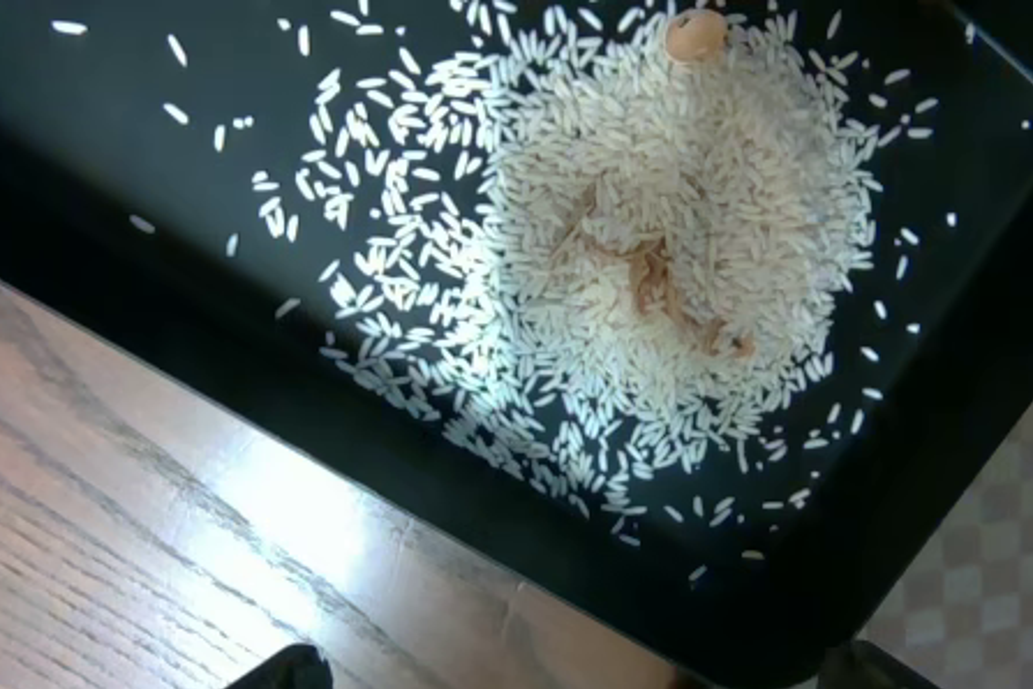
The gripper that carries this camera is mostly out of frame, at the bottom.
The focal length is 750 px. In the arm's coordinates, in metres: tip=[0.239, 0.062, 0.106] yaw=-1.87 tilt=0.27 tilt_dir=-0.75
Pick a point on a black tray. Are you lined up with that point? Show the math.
Black tray: pixel (15, 186)
Spot straight below the gripper: (518, 453)
Gap right in the image ≈ -0.121 m
Gap up in the image ≈ 0.069 m
Image right, in the arm's axes = (cos(yaw), sin(yaw)) = (cos(-1.87), sin(-1.87)) = (-0.295, -0.956)
Image up, in the arm's axes = (-sin(yaw), cos(yaw)) = (0.956, -0.295)
Move = gap right * image right + gap up * image up = -0.121 * (-0.295, -0.956) + 0.069 * (0.956, -0.295) = (0.102, 0.095) m
Goal = tip + move = (0.239, 0.062) + (0.102, 0.095) = (0.341, 0.157) m
Length of the move = sqrt(0.102^2 + 0.095^2) = 0.139 m
Lined up (within 0.02 m)? 0.139 >= 0.02, so no
